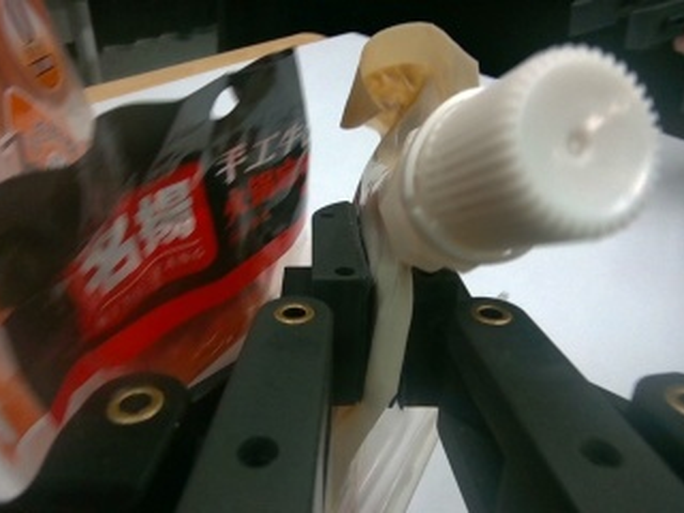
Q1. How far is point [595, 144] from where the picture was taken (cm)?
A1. About 6.1 cm.

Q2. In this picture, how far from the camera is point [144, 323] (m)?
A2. Roughly 0.119 m.

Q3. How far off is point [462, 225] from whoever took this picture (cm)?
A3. Depth: 7.1 cm.

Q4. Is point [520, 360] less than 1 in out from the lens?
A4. nope

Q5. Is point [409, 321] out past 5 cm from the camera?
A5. yep

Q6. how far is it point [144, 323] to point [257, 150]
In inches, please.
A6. Looks like 2.2 in.

